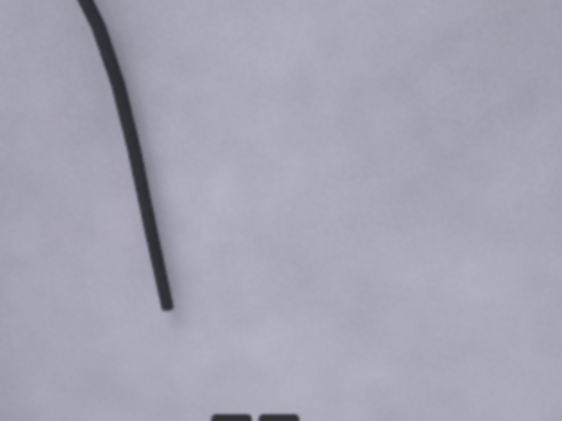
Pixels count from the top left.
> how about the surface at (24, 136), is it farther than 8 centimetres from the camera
yes
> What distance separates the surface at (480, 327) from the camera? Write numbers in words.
twenty-one centimetres
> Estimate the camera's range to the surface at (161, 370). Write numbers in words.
twenty-one centimetres
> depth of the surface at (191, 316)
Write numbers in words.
twenty-one centimetres
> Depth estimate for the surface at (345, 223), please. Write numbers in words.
twenty centimetres
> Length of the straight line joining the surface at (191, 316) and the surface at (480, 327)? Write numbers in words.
eight centimetres
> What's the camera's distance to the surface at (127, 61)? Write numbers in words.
nineteen centimetres
